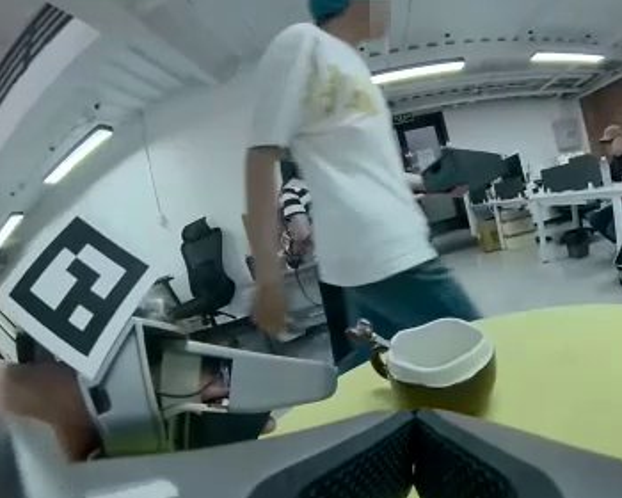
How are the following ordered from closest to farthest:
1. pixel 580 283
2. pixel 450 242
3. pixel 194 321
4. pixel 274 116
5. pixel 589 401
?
pixel 589 401 → pixel 274 116 → pixel 580 283 → pixel 194 321 → pixel 450 242

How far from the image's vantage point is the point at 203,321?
2.429m

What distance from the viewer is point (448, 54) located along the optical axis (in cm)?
262.7

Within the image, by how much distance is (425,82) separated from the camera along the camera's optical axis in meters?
3.339

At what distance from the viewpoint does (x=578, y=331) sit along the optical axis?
0.193 metres

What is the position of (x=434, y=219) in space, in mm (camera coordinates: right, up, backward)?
(2145, 568, -4428)

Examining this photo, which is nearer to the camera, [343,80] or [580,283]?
[343,80]

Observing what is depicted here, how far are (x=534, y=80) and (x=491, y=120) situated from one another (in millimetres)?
1022

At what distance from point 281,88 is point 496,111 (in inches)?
184.01

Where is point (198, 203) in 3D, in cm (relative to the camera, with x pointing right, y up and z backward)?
(-112.2, 44.6, -278.7)

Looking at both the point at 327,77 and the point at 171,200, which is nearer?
the point at 327,77

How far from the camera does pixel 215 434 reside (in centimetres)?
14.1

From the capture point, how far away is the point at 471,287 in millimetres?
2257

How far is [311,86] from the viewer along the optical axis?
54.9cm

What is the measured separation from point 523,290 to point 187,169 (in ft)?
11.041

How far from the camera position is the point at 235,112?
2.640m

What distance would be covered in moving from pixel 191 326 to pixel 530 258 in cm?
362.8
